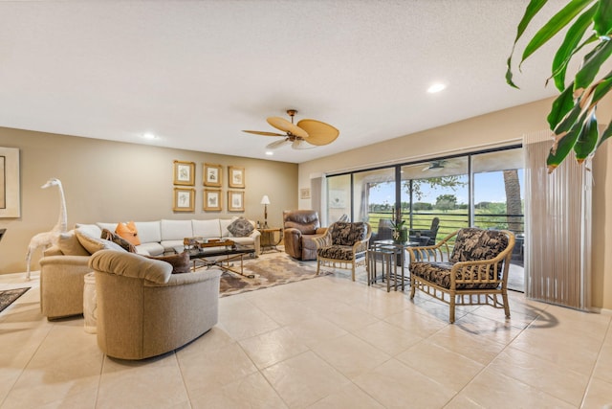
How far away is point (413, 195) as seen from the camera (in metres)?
4.61

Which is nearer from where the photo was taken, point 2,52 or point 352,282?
point 2,52

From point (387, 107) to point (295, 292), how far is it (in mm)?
2747

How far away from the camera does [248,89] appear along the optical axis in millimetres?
2785

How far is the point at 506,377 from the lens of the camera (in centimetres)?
166

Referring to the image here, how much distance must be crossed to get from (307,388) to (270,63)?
2.60 meters

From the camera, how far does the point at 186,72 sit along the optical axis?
8.00 ft

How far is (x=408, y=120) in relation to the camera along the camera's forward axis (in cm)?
375

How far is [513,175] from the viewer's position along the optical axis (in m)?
3.62

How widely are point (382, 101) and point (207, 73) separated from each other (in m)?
2.04

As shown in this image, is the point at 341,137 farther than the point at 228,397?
Yes

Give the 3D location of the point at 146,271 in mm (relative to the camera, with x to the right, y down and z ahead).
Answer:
(-1136, 477, 1762)

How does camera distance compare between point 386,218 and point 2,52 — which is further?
point 386,218

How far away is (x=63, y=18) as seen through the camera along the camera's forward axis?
5.78 ft

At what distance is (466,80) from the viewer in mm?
2600

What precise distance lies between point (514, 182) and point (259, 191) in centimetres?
531

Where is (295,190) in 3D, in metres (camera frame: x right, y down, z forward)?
(-0.33, -0.43, 7.33)

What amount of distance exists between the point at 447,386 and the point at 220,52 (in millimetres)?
3018

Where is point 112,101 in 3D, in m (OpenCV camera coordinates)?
(-2.41, -1.29, 3.08)

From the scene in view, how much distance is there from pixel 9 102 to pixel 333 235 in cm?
486

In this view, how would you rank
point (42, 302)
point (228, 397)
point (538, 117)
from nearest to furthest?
point (228, 397)
point (42, 302)
point (538, 117)

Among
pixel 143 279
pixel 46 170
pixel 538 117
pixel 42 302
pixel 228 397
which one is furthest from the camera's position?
pixel 46 170

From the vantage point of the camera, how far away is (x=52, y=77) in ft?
8.23
